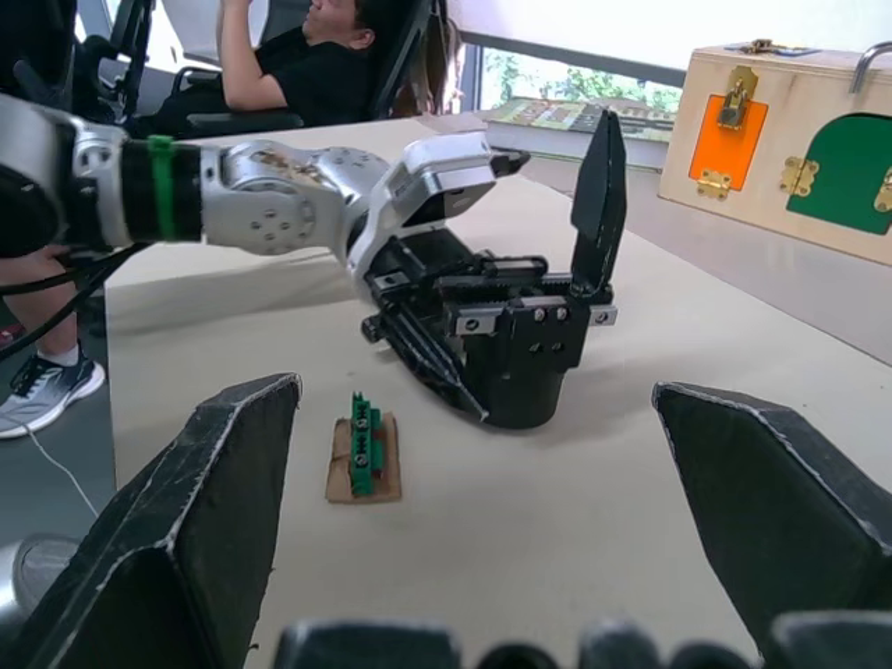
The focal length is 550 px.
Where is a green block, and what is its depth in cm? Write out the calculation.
Location: (850, 149)
Endpoints: (837, 223), (866, 115)
Size in the image = √((866 − 837)² + (223 − 115)²) = 112 px
Physical size ≈ 7.8 cm
Distance from the camera = focal length × physical size ÷ size in the image = 550 × 7.8 ÷ 112 = 38.3 cm
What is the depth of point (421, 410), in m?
0.267
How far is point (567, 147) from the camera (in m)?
0.613
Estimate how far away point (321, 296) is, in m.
0.357
